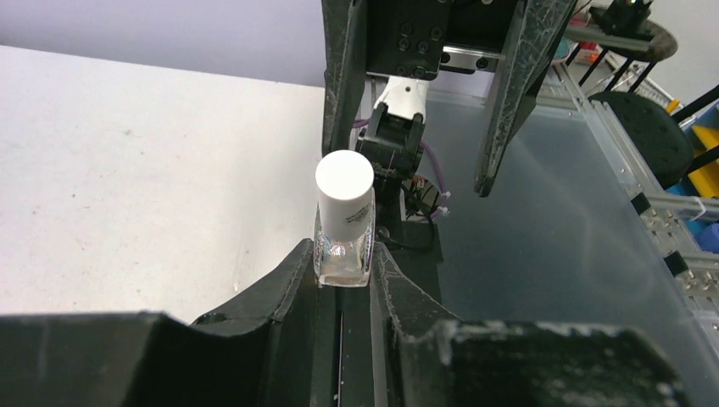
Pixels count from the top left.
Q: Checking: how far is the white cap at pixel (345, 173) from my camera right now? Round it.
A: 10 centimetres
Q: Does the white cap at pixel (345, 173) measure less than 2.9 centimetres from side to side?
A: Yes
